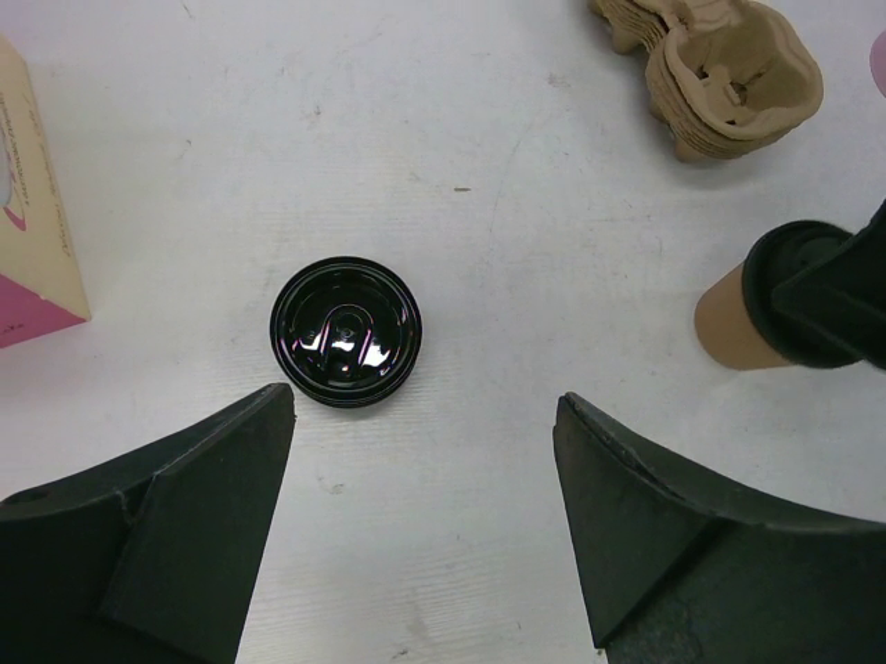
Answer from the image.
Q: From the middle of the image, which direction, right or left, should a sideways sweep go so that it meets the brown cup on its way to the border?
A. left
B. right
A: B
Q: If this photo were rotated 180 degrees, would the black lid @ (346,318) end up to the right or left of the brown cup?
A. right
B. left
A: A
